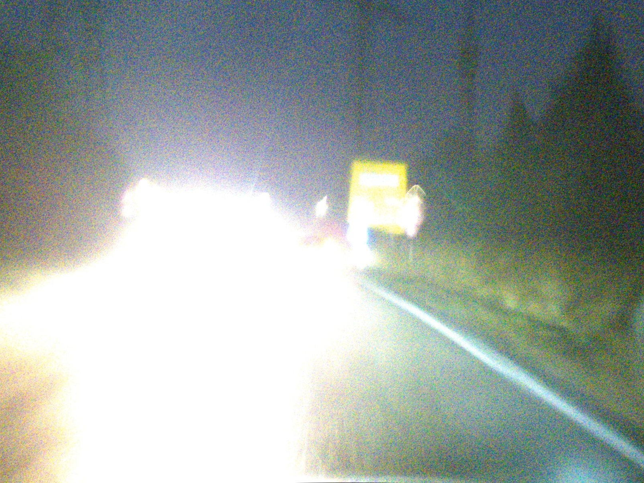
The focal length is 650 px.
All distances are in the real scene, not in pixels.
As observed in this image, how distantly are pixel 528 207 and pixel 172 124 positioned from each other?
16.3m

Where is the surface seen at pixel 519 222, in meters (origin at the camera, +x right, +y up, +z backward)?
(7.22, 0.65, -23.52)

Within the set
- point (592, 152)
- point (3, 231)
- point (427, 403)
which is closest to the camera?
point (427, 403)

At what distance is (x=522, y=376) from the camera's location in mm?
7235

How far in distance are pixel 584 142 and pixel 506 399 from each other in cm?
1516

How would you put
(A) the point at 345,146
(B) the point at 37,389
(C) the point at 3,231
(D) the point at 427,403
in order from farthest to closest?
(A) the point at 345,146 → (C) the point at 3,231 → (B) the point at 37,389 → (D) the point at 427,403

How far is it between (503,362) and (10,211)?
68.3ft

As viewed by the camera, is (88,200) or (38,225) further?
(88,200)

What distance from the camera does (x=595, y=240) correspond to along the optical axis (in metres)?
18.6

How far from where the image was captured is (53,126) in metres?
32.4

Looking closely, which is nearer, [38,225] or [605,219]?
[605,219]

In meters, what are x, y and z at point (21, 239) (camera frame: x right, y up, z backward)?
(-11.77, 0.07, -25.98)

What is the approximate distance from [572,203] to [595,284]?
619 centimetres

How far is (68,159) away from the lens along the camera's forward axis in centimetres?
3294

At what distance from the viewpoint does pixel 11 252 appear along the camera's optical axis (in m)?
24.3

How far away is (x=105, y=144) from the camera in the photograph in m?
29.6

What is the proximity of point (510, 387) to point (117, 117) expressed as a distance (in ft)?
87.1

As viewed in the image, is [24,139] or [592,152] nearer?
[592,152]

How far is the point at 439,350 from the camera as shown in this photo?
8.79 meters

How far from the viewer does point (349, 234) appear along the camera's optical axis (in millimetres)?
40785

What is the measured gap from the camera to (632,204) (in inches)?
632

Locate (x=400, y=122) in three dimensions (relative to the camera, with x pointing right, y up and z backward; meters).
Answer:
(4.90, 7.05, -40.41)

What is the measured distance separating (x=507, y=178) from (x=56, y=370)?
21.0 metres
